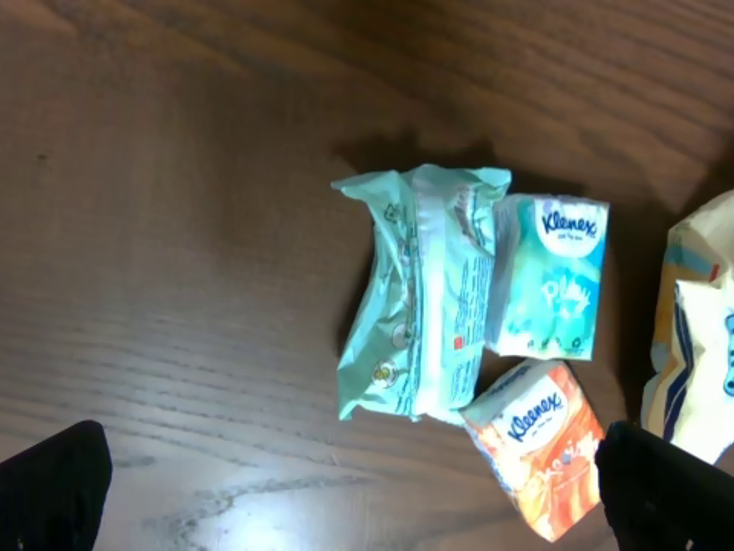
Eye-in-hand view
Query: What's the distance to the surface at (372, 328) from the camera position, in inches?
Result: 8.9
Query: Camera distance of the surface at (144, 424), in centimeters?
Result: 22.3
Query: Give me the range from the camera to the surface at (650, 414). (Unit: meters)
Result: 0.256
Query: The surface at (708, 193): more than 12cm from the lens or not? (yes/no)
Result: Yes.
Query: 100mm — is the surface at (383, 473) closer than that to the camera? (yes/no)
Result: No.
